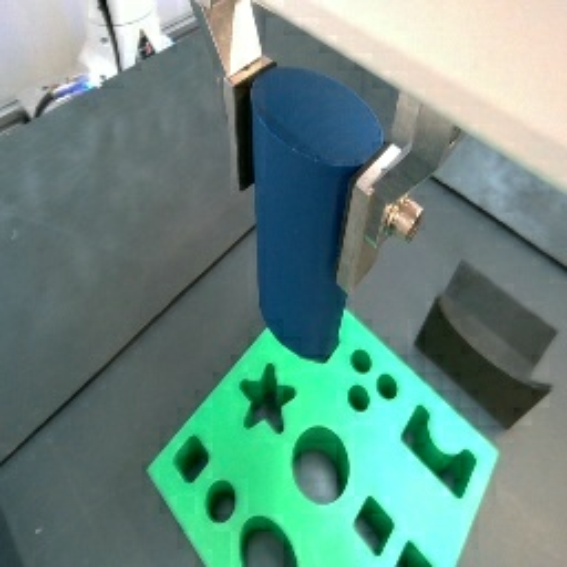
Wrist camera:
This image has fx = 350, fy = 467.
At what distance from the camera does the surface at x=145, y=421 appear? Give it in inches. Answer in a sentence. The camera sees the surface at x=145, y=421 at a depth of 15.0 inches.
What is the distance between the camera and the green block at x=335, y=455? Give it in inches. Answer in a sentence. Seen from the camera, the green block at x=335, y=455 lies at a depth of 13.8 inches.
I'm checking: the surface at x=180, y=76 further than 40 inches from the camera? nope
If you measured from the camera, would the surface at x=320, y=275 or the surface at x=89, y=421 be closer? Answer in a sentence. Between the surface at x=89, y=421 and the surface at x=320, y=275, the nearer to the camera turns out to be the surface at x=320, y=275.
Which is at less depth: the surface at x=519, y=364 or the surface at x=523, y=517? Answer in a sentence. Of the surface at x=523, y=517 and the surface at x=519, y=364, the one nearer the lens is the surface at x=523, y=517.
